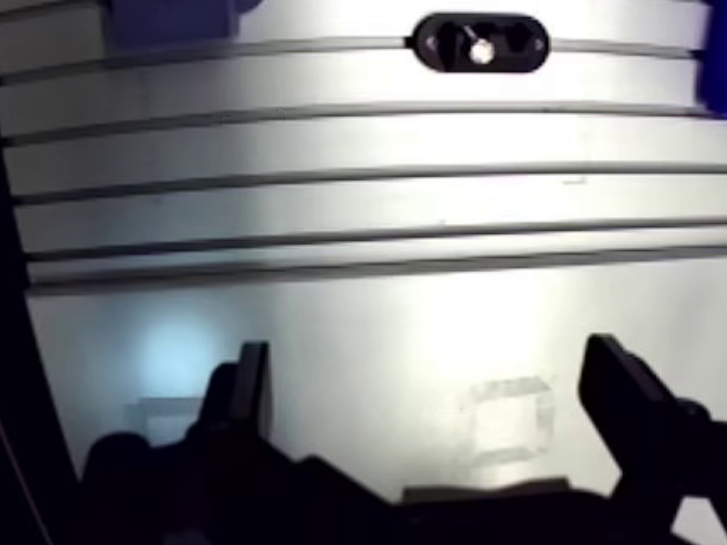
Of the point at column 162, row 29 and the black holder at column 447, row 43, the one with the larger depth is the black holder at column 447, row 43.
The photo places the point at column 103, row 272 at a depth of 50.2 centimeters.
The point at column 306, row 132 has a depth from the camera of 47.6 centimeters.
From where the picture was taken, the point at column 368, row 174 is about 49.8 centimeters away.
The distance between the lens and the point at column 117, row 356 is 51.8 centimeters.
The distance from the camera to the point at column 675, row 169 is 52.1 centimeters.
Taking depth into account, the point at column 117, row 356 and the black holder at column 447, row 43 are 36.7 centimeters apart.
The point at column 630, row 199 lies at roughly 52.2 centimeters from the camera.
